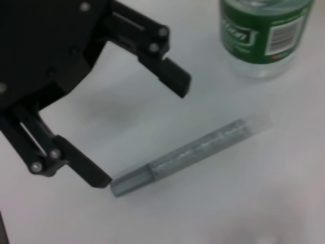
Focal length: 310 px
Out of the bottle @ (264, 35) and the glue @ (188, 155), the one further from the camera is the glue.
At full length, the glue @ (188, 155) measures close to 13 cm.
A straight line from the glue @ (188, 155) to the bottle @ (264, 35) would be 10 cm long.
